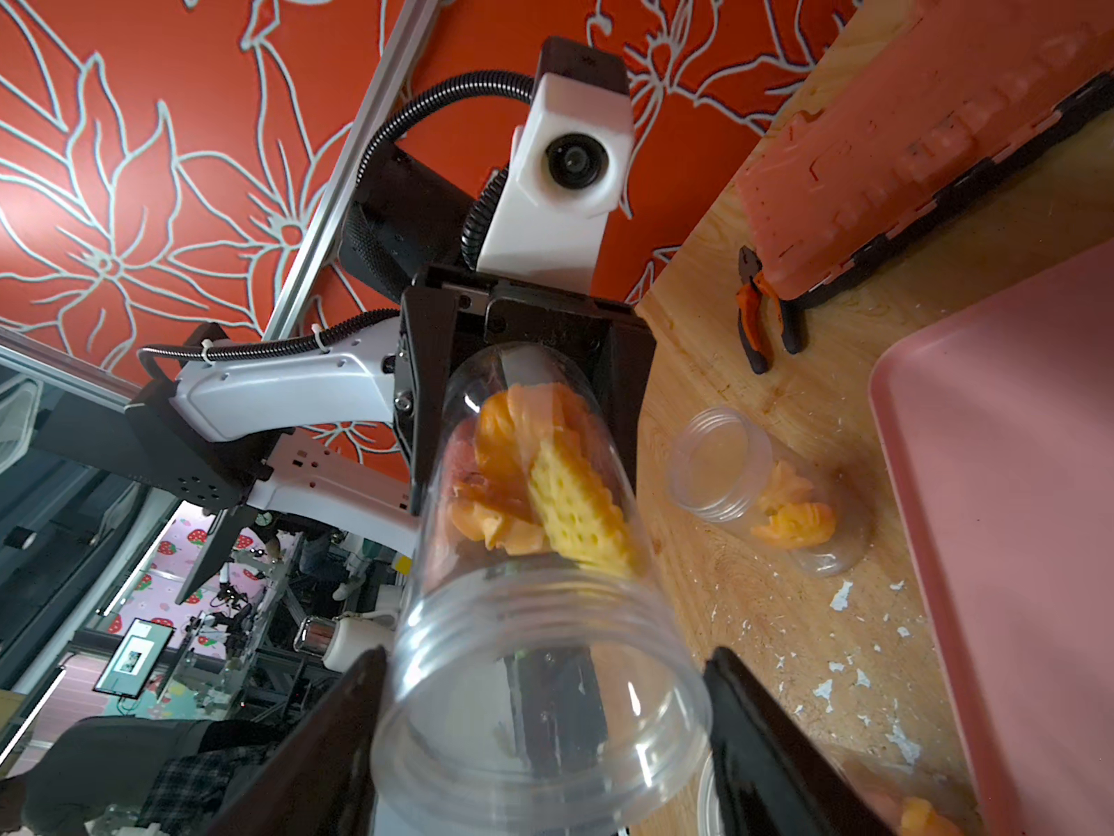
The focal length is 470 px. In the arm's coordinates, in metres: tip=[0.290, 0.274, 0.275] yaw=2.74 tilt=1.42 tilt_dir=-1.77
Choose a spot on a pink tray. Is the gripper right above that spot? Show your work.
Pink tray: at (1053, 407)
Going straight down, the gripper lands at: (552, 674)
Offset right in the image ≈ 0.112 m
Offset up in the image ≈ 0.154 m
Image right, in the arm's axes = (cos(yaw), sin(yaw)) = (cos(2.74), sin(2.74)) = (-0.920, 0.391)
Image up, in the arm's axes = (-sin(yaw), cos(yaw)) = (-0.391, -0.920)
Move = offset right × image right + offset up × image up = 0.112 × (-0.920, 0.391) + 0.154 × (-0.391, -0.920) = (-0.163, -0.098) m
New position = tip + move = (0.290, 0.274) + (-0.163, -0.098) = (0.127, 0.176) m
Length of the move = √((-0.163)² + (-0.098)²) = 0.190 m
Lined up (within 0.02 m)? 0.190 ≥ 0.02, so no
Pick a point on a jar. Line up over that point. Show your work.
Jar: at (737, 477)
Going straight down, the gripper lands at: (552, 674)
Offset right in the image ≈ -0.016 m, ignoring height (the point only appears right of the landing spot because of the viewpoint)
Offset up in the image ≈ 0.135 m
Image right, in the arm's axes = (cos(yaw), sin(yaw)) = (cos(2.74), sin(2.74)) = (-0.920, 0.391)
Image up, in the arm's axes = (-sin(yaw), cos(yaw)) = (-0.391, -0.920)
Move = offset right × image right + offset up × image up = -0.016 × (-0.920, 0.391) + 0.135 × (-0.391, -0.920) = (-0.038, -0.130) m
New position = tip + move = (0.290, 0.274) + (-0.038, -0.130) = (0.252, 0.144) m
Length of the move = √((-0.038)² + (-0.130)²) = 0.135 m
Lined up before moving (within 0.02 m)? 0.135 ≥ 0.02, so no
